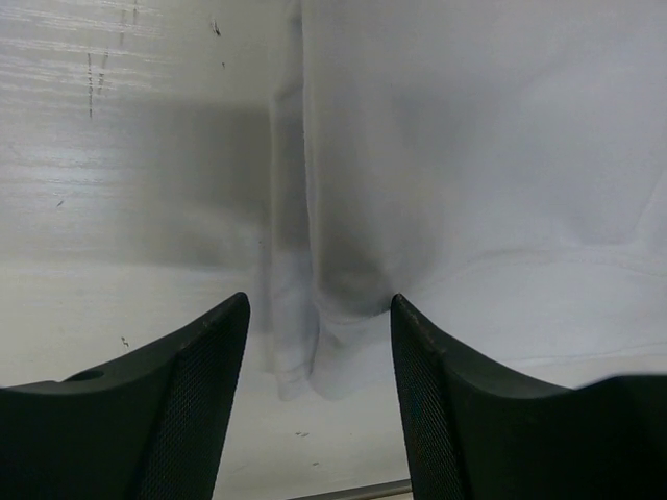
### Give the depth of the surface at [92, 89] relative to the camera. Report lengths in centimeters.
11.3 centimeters

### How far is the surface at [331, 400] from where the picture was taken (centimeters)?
22.6 centimeters

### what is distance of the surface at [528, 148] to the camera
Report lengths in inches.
6.1 inches

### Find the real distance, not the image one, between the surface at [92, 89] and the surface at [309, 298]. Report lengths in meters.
0.109 meters

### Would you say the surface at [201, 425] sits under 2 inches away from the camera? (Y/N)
N

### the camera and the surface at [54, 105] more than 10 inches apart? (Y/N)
N

